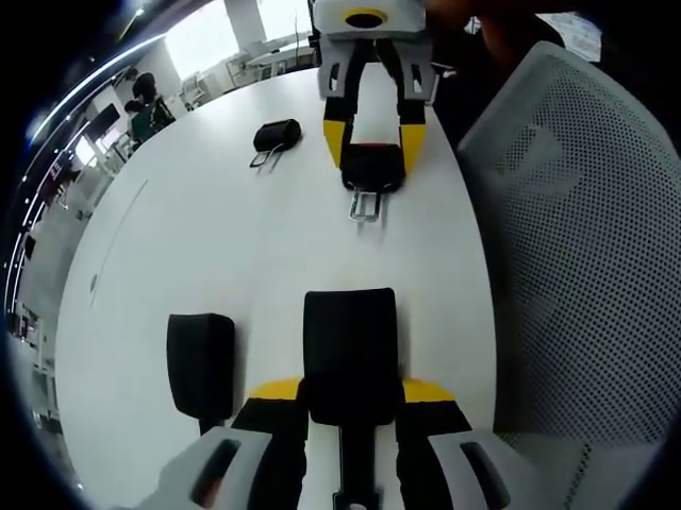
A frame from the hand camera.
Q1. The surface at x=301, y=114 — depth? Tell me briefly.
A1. That's 27.1 centimetres.

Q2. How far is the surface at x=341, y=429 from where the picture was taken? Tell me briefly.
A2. Roughly 9.8 centimetres from the viewpoint.

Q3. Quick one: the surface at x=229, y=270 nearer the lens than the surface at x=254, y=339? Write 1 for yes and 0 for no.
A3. 0

